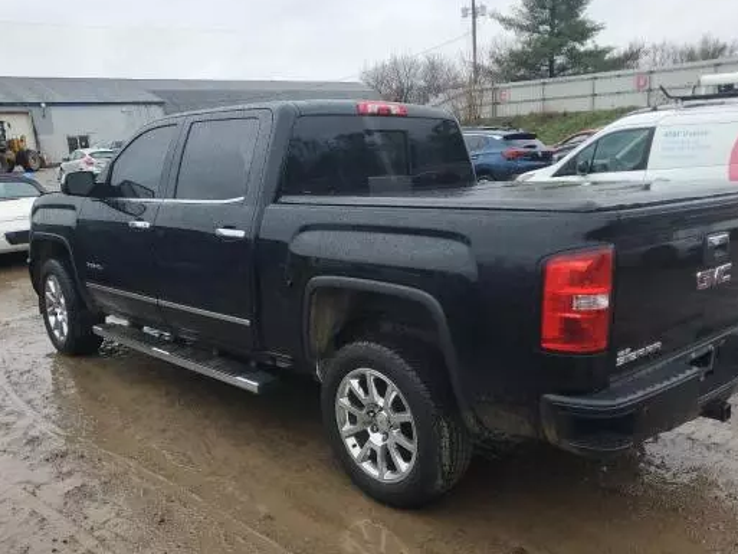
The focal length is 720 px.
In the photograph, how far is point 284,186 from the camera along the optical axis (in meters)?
4.05

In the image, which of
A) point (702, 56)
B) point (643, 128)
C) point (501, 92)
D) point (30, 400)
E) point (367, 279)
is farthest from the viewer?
point (702, 56)

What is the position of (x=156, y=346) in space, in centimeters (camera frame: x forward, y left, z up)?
(501, 149, -48)

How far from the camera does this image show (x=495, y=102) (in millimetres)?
39303

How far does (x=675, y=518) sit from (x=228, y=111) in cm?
336

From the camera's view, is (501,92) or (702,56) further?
(702,56)

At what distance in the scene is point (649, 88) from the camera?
1277 inches

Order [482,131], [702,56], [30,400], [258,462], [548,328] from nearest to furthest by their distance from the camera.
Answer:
1. [548,328]
2. [258,462]
3. [30,400]
4. [482,131]
5. [702,56]

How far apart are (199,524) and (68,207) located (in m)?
3.39

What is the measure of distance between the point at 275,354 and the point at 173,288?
3.32 feet

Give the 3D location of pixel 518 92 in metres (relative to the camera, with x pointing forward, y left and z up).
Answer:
(38.32, -7.87, 9.68)

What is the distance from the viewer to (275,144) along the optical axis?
4069mm

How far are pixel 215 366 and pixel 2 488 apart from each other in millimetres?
1352

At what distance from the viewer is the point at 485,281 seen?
2.92 meters

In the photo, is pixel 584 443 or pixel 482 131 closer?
pixel 584 443

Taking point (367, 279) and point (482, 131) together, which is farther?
point (482, 131)

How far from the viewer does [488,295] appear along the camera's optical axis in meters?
2.92

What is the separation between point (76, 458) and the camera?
170 inches

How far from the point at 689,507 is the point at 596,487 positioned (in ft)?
1.49

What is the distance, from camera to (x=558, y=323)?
2750mm

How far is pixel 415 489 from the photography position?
134 inches

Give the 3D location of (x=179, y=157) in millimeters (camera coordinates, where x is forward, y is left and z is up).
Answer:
(4768, 1253, 786)

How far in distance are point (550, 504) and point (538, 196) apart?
5.06 feet
